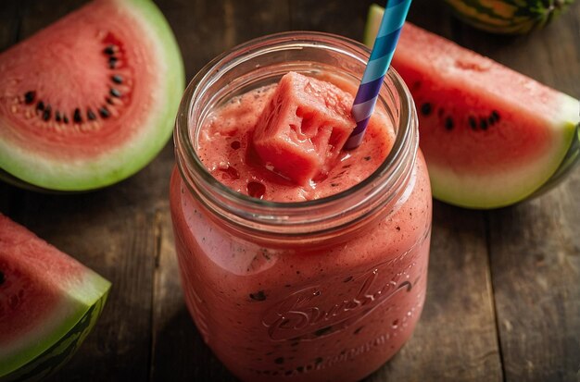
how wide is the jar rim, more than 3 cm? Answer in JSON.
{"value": true}
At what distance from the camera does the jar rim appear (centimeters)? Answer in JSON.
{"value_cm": 41.7}
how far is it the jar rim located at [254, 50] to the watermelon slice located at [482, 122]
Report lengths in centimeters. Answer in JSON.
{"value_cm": 14.3}
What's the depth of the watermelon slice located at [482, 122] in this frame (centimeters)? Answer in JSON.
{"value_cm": 52.0}
